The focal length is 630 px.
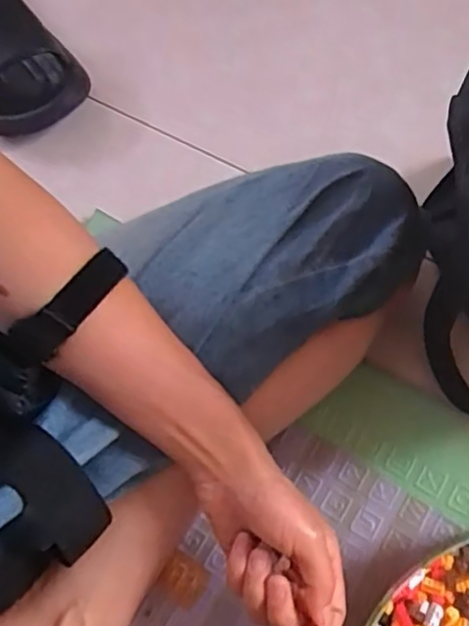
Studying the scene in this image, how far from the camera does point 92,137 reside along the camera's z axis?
0.659 m

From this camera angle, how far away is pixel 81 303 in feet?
1.191

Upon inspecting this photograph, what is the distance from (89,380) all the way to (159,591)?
0.182 m

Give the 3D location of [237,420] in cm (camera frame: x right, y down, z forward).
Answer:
(0.4, 6.3, 38.5)

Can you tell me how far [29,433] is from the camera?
395 millimetres

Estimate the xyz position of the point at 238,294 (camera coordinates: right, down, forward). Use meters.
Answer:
(0.004, -0.012, 0.393)

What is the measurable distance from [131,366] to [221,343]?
55 millimetres

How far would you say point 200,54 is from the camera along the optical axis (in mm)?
680

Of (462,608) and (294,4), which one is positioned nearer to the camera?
(462,608)

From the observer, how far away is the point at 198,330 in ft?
1.305

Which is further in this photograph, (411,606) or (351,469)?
(351,469)

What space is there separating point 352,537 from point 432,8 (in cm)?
52.4

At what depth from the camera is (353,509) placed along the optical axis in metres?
0.461

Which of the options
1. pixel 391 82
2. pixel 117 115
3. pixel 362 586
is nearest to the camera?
pixel 362 586

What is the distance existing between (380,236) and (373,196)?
3.1cm

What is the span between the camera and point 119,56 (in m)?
0.703

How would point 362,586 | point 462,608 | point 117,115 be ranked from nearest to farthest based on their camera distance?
point 462,608
point 362,586
point 117,115

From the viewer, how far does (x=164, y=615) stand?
467 millimetres

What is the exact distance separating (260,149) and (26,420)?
33.6 centimetres

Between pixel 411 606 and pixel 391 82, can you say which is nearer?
pixel 411 606

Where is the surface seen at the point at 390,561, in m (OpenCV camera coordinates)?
(0.111, 0.174, 0.445)

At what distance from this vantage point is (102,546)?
438mm

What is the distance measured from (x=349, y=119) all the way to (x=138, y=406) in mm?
363
